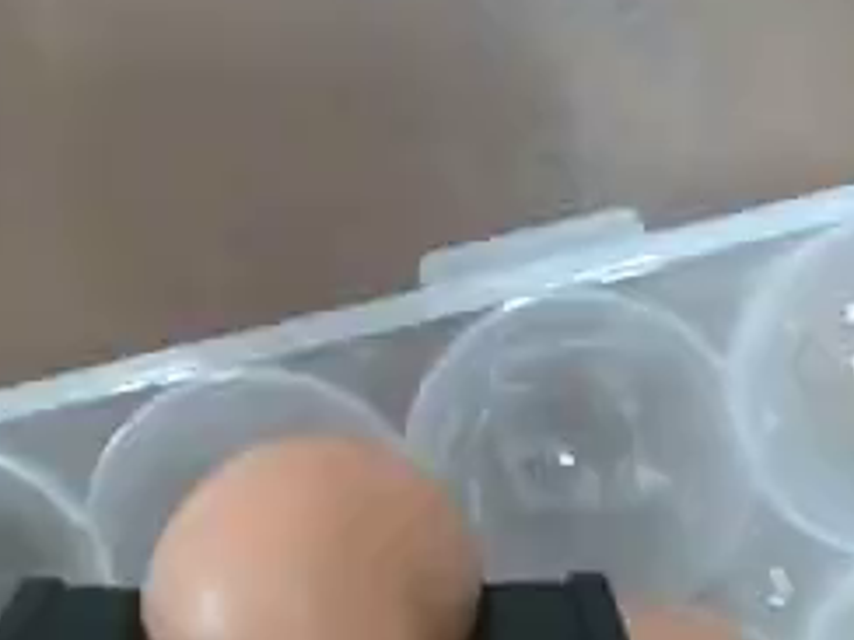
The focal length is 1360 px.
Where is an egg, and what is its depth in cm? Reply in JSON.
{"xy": [309, 592], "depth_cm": 12.7}
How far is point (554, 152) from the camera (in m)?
0.215
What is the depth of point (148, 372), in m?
0.188
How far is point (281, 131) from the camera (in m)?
0.216
